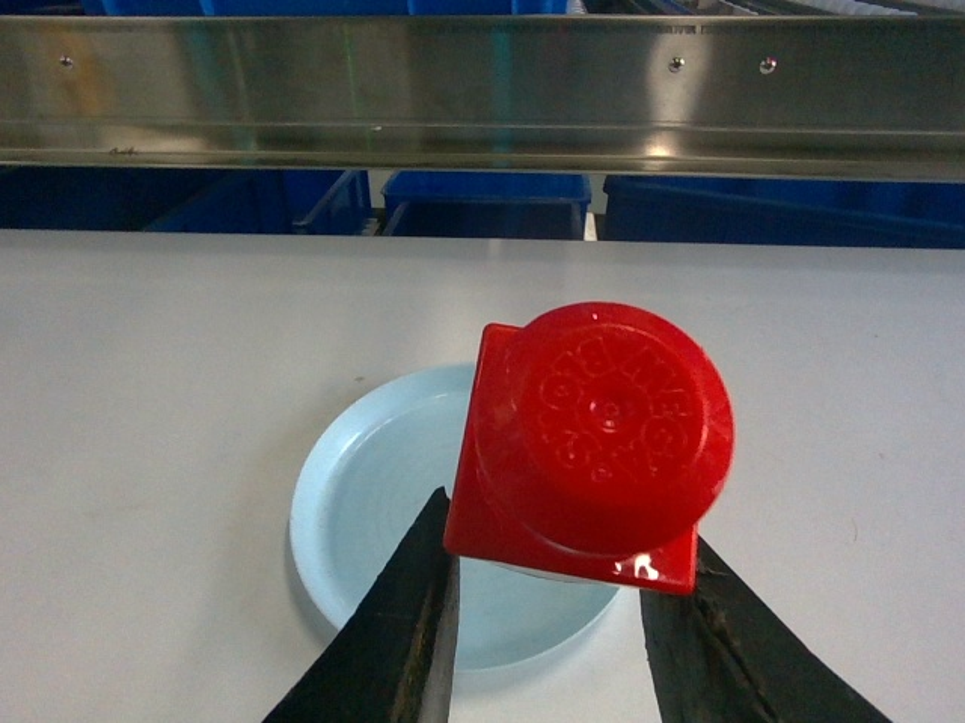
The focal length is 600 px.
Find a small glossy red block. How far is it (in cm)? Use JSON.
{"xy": [594, 460], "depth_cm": 6.2}
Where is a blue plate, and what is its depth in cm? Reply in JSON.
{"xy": [386, 452], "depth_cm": 34.8}
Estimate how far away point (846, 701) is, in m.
0.060
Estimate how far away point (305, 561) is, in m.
0.289
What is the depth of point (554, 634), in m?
0.264
